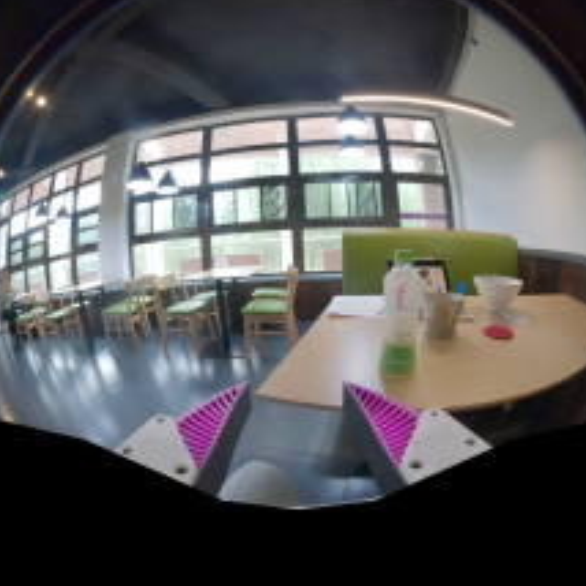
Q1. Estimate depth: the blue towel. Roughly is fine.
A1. I'd need a view that shows the blue towel, and this one doesn't.

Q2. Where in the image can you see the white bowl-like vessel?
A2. 499,297

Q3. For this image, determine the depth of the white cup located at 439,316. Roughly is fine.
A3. approx. 44 cm

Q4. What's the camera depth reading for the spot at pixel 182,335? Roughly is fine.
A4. approx. 300 cm

